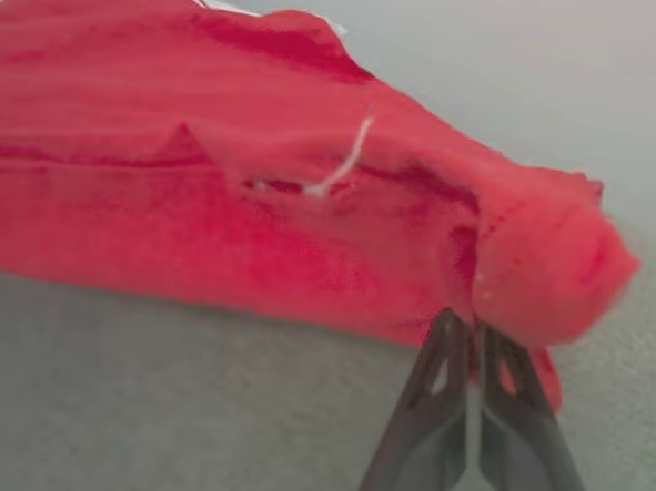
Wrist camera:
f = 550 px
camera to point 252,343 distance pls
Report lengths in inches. ~8.6 inches
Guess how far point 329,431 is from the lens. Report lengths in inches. ~7.7 inches
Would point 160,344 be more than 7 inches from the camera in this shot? yep
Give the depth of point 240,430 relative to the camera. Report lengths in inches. ~7.8 inches
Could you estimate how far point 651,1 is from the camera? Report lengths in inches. ~12.6 inches
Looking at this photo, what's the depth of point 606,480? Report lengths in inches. ~7.0 inches
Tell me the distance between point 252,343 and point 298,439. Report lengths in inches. ~1.6 inches
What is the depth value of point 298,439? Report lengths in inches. ~7.6 inches
